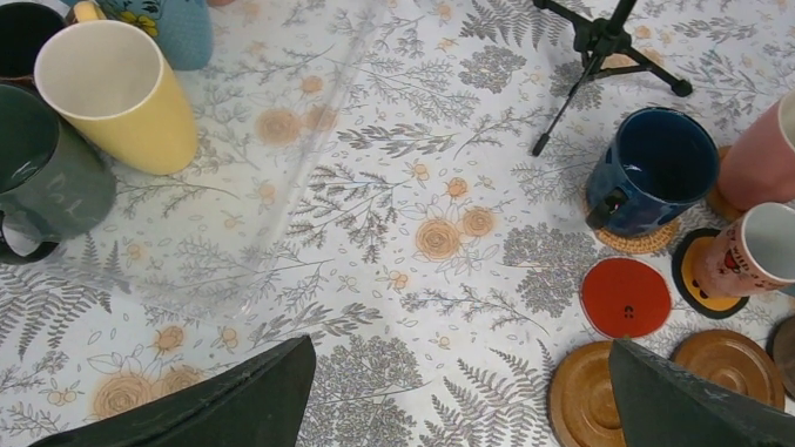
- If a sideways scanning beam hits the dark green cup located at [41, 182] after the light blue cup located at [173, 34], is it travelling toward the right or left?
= left
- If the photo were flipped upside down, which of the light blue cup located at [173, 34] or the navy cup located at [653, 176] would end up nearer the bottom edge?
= the light blue cup
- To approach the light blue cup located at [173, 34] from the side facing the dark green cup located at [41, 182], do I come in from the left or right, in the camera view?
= left
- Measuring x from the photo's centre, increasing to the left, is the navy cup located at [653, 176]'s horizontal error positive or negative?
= negative
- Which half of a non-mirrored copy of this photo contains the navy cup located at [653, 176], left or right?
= right
